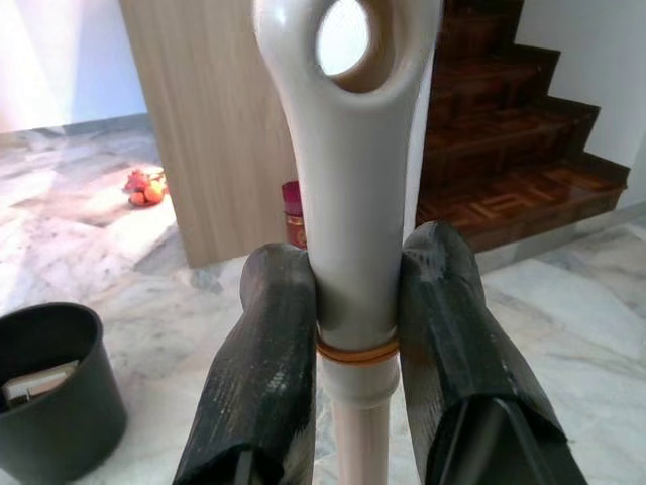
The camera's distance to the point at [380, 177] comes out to 0.07 m.
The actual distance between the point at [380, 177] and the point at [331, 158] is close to 0.01 m.
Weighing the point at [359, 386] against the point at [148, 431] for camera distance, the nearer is the point at [359, 386].
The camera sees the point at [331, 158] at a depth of 0.07 m.
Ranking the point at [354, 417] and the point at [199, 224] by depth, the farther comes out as the point at [199, 224].
